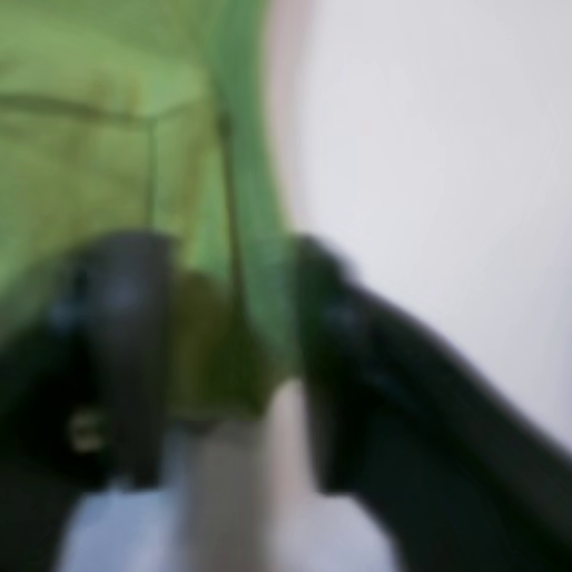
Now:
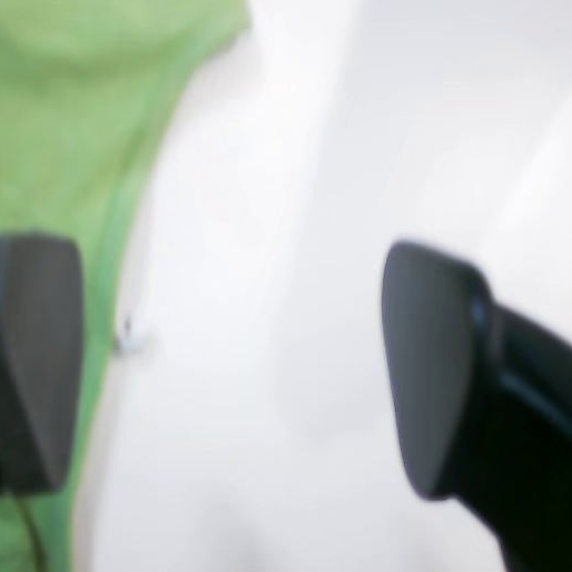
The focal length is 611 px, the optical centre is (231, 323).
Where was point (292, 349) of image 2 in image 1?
out of view
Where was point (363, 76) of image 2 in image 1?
out of view
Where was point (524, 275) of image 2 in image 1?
out of view
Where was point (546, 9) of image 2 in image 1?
out of view
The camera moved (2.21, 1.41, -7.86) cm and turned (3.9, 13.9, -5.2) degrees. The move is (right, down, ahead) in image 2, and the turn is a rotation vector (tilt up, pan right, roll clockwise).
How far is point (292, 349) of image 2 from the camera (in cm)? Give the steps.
In image 1: out of view, so can't triangulate
Depth ≈ 23.6 cm
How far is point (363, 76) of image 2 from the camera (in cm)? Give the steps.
In image 1: out of view, so can't triangulate
Depth ≈ 24.7 cm
